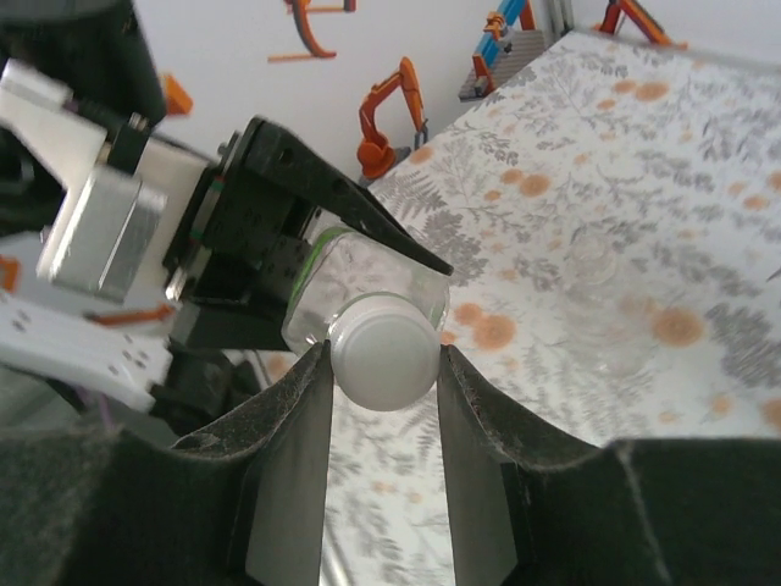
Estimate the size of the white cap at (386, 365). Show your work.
True span ~ 3.6 cm
Edge pixels: (382, 294), (389, 411)
Apparent span = sqrt((389 - 382)**2 + (411 - 294)**2) = 117 px
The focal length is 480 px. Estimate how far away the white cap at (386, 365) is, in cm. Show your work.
Distance = focal length * true span / apparent span = 480 * 3.6 / 117 = 14.8 cm
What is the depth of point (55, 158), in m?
0.146
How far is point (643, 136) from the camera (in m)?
0.594
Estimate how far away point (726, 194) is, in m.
0.498
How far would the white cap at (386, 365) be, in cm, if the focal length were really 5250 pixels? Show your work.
Distance = focal length * true span / apparent span = 5250 * 3.6 / 117 = 161.5 cm
